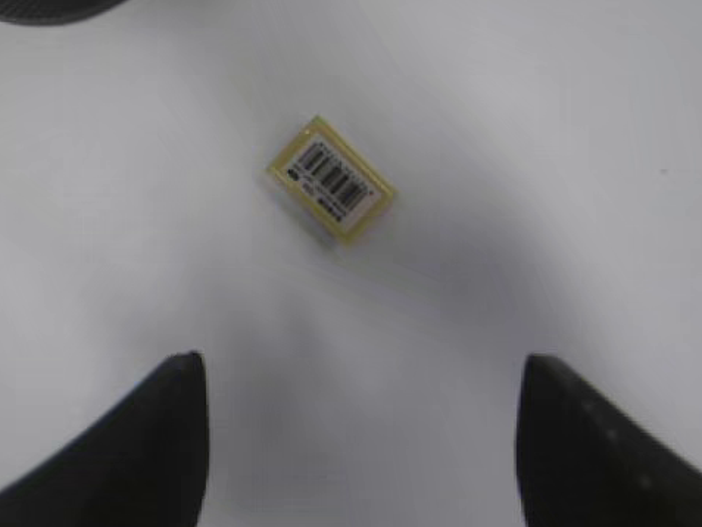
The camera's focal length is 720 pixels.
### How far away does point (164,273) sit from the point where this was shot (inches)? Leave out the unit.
8.2

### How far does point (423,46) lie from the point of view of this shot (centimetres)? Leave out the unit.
21.8

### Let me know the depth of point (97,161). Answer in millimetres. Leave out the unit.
206

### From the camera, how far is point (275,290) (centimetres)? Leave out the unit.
21.4

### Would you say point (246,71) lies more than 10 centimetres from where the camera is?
yep

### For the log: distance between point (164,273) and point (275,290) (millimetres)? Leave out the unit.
33

